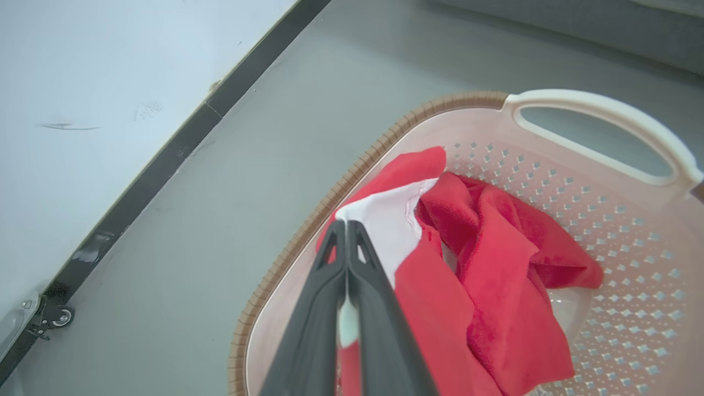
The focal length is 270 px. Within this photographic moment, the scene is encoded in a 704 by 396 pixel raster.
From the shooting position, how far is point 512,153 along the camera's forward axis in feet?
0.724

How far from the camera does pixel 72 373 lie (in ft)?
1.446

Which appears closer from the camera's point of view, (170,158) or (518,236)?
(518,236)

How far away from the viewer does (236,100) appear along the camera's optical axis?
0.543 m

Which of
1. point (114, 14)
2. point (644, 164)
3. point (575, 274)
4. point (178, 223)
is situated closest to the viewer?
point (575, 274)

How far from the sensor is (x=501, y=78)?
38.3 centimetres

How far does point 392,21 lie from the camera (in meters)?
0.490

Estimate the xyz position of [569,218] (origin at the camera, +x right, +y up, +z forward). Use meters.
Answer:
(0.193, -0.008, 0.231)

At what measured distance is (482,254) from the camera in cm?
19.0

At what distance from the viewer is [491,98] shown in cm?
19.1

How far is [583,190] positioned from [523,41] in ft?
1.046

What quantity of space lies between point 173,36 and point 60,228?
38.8 cm

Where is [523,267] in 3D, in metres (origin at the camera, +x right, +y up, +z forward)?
(0.118, -0.039, 0.180)

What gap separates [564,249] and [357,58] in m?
0.444

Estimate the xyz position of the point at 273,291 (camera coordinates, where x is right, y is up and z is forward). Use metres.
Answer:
(-0.060, -0.062, 0.201)

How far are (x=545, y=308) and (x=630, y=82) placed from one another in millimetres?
341

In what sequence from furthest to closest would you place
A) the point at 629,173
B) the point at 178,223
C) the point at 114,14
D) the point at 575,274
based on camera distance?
the point at 178,223
the point at 114,14
the point at 575,274
the point at 629,173

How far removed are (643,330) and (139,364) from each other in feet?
2.009

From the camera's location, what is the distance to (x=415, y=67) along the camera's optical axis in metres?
0.439

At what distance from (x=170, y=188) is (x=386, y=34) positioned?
20.03 inches

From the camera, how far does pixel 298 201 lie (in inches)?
16.48

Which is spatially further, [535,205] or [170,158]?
[170,158]
